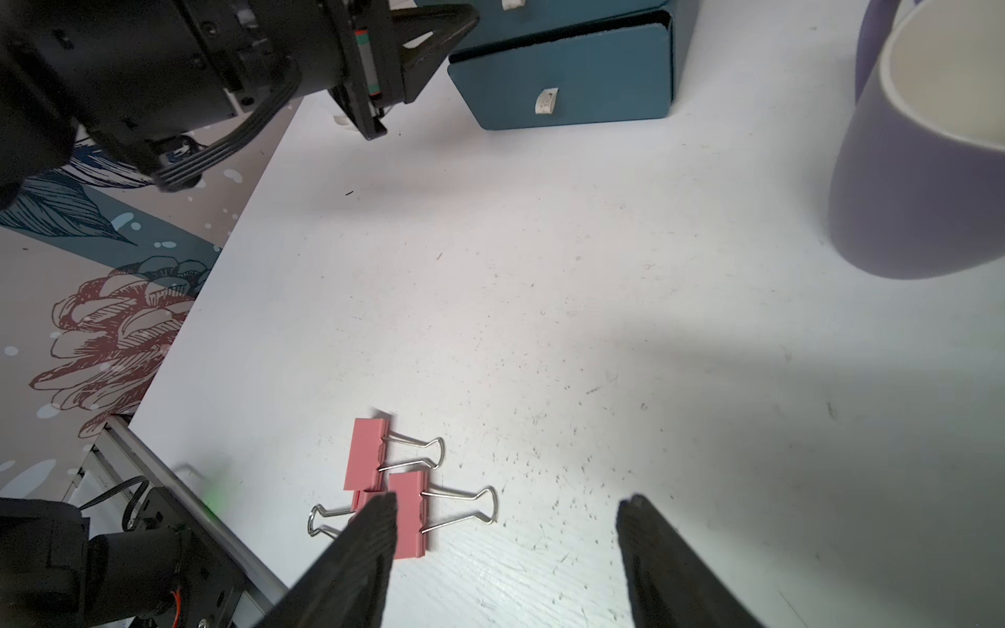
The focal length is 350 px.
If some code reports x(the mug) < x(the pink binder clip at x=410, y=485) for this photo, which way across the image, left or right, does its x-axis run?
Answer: left
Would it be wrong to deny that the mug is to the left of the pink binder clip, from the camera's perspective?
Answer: no
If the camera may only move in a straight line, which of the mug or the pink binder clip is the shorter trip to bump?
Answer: the mug
